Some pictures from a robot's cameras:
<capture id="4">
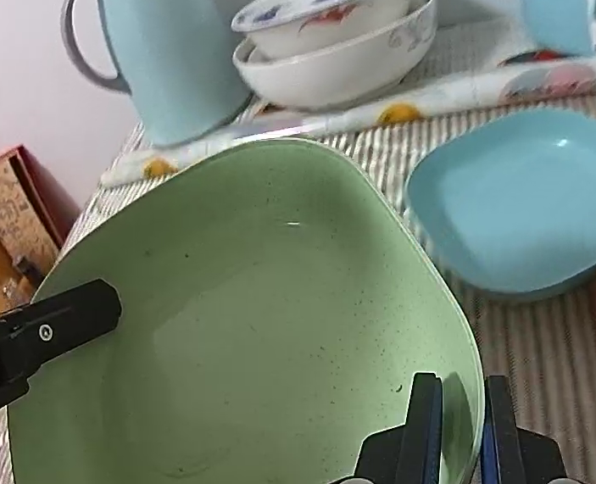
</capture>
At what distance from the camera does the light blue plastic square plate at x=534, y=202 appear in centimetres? ~30.2 centimetres
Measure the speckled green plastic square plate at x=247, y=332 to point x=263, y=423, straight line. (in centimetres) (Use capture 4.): ~3.1 centimetres
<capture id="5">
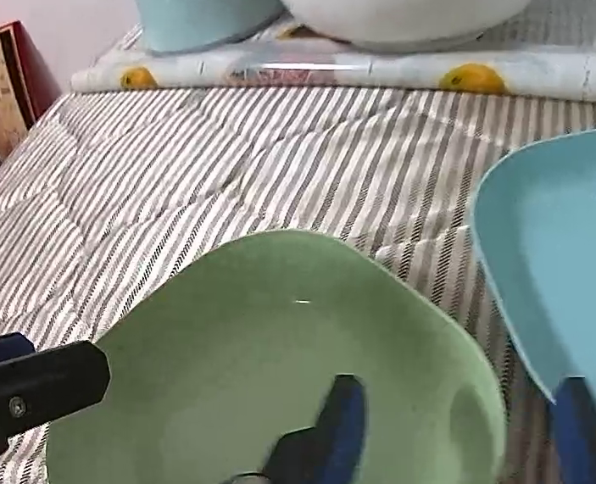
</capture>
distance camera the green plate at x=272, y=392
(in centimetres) ~18.7 centimetres
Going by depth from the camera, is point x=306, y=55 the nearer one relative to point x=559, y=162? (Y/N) N
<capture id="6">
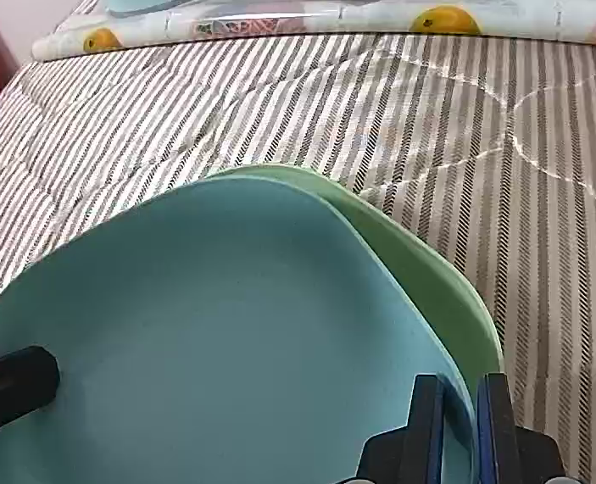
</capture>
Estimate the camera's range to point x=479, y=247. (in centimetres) ~19.4 centimetres
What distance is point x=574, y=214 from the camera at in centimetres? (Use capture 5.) ~19.9 centimetres
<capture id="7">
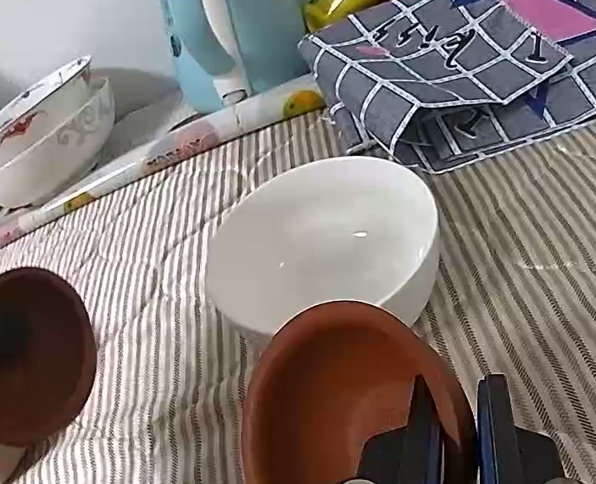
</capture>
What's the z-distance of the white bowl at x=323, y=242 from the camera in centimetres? ~30.4 centimetres
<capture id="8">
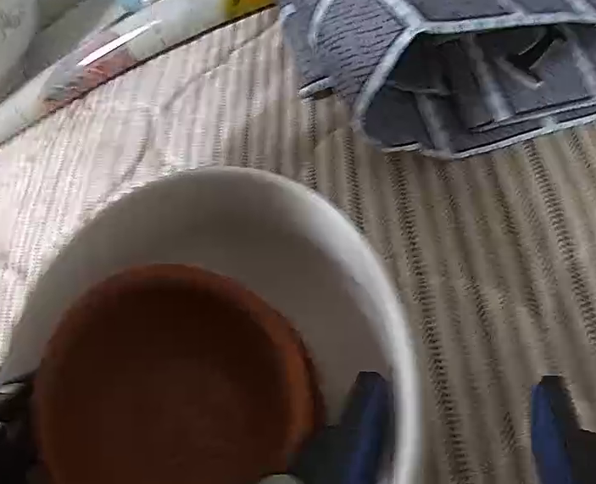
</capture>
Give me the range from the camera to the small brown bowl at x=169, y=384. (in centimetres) ~12.8 centimetres
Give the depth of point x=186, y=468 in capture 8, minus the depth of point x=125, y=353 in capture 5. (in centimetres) -8.0 centimetres
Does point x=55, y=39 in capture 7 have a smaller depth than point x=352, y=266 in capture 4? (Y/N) N
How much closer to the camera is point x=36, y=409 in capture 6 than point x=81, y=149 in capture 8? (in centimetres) 11.8 centimetres
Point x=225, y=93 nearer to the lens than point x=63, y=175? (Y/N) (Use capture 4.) Y
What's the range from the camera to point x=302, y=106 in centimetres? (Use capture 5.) ~31.6 centimetres
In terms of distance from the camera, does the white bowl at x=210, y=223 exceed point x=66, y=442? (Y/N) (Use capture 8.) Y
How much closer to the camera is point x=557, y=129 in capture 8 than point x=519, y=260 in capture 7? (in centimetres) 11.3 centimetres
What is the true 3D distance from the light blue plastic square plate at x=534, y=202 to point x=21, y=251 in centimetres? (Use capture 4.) ~87.3 centimetres
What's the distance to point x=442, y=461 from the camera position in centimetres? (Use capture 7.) ~9.5 centimetres
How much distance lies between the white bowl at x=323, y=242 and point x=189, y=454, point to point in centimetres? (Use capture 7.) ~14.3 centimetres
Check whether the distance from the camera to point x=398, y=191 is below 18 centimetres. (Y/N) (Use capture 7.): N
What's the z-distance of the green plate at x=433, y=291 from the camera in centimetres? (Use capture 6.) ~15.5 centimetres
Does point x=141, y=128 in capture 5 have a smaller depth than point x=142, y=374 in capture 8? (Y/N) N
